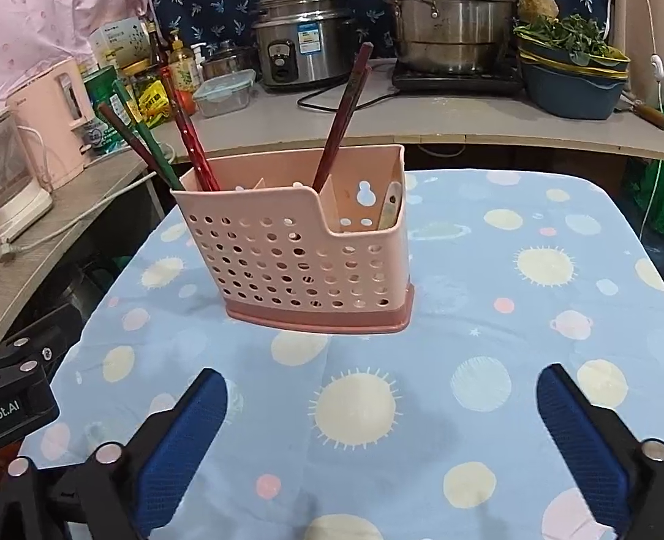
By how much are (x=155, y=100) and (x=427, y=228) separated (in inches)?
34.80

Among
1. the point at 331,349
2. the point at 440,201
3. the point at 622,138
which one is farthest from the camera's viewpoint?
the point at 622,138

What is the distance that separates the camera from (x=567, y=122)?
56.5cm

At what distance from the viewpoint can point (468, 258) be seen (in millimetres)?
374

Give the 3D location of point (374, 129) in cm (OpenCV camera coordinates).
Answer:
(6.7, -23.6, 60.3)

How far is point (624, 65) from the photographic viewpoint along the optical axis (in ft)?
1.534

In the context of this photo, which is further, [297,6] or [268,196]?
[297,6]

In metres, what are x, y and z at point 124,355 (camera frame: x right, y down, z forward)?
(-0.227, 0.091, 0.359)

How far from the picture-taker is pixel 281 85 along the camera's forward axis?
843 mm

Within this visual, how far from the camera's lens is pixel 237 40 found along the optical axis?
1.073 m

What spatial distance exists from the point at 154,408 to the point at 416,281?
278mm

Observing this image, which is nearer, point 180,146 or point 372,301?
point 372,301

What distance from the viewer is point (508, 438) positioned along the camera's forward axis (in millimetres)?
227

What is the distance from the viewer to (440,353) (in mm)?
295

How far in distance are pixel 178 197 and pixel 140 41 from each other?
1.115 meters

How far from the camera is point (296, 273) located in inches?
11.90

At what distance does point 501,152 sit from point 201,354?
0.574 meters

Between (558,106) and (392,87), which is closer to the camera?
(558,106)

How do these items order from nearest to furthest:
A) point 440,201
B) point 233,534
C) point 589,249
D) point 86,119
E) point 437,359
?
point 233,534, point 437,359, point 589,249, point 440,201, point 86,119

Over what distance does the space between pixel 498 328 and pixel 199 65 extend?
1.101 metres

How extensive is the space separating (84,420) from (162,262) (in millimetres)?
237

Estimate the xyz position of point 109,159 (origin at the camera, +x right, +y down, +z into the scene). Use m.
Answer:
(-0.479, -0.228, 0.681)

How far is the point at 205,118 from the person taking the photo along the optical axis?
0.835m
